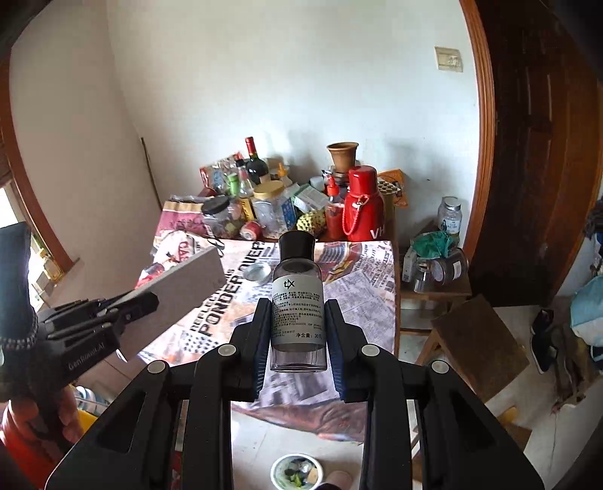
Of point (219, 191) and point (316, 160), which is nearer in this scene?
point (316, 160)

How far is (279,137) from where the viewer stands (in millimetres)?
798

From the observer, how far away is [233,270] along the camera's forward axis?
0.612 meters

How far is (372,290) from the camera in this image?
46.1 cm

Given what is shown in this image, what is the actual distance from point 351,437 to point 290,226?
568 mm

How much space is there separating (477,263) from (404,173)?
85.5cm

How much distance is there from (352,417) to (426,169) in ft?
2.571

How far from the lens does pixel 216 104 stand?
0.763 metres

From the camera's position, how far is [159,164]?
1.031m

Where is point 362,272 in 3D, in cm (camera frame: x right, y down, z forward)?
(15.4, 5.2, 51.1)

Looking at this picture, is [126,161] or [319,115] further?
[126,161]

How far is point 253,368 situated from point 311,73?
0.826 metres

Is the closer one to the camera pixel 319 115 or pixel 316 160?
pixel 319 115

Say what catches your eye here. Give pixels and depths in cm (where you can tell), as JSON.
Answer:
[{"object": "small trash bin", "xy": [298, 473]}, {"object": "small labelled bottle", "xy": [298, 302], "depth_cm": 10.8}]

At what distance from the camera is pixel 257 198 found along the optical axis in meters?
0.631

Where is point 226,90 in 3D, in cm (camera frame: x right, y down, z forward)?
(-26.0, -61.0, 71.5)

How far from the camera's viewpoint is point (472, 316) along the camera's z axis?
1.920ft

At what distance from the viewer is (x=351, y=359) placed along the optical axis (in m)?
0.074
